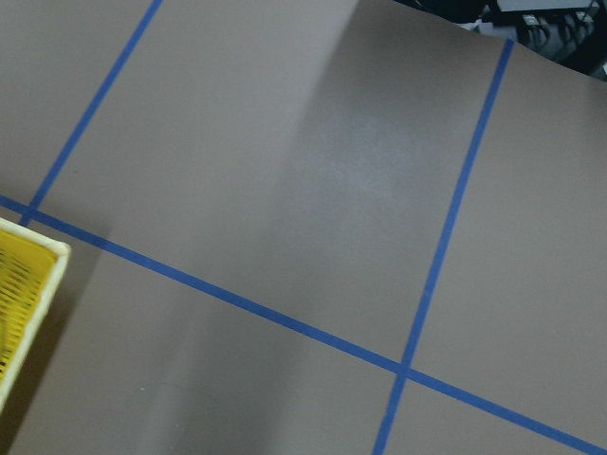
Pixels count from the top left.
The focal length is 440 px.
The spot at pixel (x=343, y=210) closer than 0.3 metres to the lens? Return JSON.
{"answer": false}
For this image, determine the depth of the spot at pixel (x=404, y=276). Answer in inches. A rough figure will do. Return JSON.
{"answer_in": 17}
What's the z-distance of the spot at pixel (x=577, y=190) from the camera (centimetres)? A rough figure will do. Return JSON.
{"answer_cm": 47}
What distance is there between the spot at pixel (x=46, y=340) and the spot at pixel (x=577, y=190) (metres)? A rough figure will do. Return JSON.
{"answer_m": 0.56}
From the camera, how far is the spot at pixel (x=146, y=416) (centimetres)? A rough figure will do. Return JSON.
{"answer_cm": 40}
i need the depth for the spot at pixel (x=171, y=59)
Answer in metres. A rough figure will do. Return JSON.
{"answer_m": 0.50}
